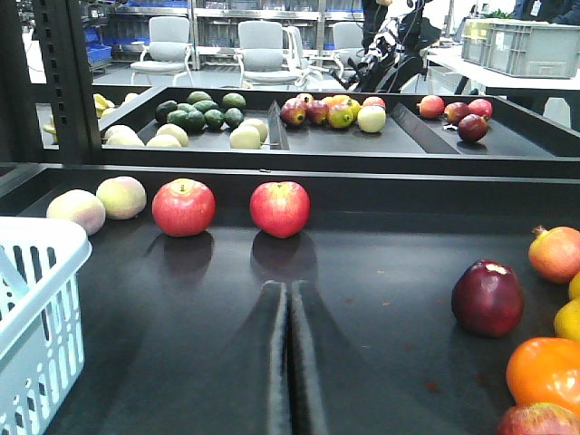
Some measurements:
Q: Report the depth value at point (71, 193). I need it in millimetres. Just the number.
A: 702
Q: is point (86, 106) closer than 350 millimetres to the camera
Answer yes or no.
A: No.
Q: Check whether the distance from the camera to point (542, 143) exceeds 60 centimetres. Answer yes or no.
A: Yes.
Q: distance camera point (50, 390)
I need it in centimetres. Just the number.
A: 38.8
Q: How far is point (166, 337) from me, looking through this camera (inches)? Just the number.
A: 20.3
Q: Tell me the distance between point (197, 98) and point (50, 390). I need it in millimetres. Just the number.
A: 1252
